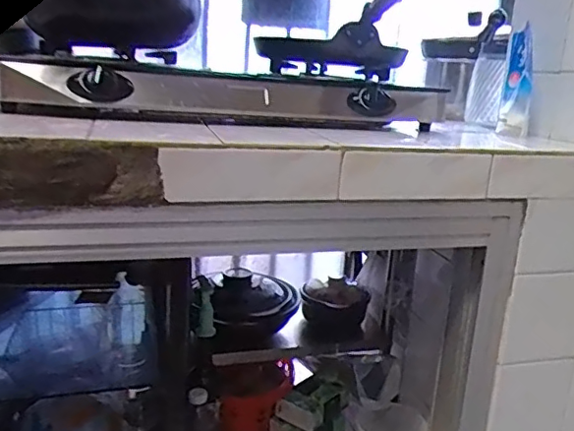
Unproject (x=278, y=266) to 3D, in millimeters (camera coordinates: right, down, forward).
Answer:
(-21, 133, 1498)

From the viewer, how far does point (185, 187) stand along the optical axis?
26.64 inches

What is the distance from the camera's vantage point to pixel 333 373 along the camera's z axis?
1.221 m

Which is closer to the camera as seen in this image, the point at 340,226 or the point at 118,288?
the point at 340,226

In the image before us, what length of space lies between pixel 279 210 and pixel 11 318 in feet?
2.612

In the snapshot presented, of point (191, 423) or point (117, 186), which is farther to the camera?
point (191, 423)

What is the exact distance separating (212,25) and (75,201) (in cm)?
104.4

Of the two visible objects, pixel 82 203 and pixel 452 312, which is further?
pixel 452 312

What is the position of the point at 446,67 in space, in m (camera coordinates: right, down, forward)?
(0.374, -0.346, 1.305)

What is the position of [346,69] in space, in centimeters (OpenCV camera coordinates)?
(11.2, -27.4, 105.9)

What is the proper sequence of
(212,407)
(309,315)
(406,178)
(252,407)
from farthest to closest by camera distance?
(309,315) → (252,407) → (212,407) → (406,178)

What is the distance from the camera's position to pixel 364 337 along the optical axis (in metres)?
1.299

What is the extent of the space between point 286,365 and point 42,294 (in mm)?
551

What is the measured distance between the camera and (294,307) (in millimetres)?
1209

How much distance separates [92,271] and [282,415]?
0.480 m

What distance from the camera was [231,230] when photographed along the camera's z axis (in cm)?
71.5

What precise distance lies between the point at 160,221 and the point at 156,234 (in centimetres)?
1.8

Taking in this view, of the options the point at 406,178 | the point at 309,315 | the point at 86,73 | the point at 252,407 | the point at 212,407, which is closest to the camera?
the point at 406,178

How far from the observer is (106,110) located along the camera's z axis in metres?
0.818

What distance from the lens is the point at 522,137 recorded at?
37.42 inches

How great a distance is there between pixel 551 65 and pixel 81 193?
2.493ft

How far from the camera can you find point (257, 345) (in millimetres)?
1200

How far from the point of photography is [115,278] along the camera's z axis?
1162mm
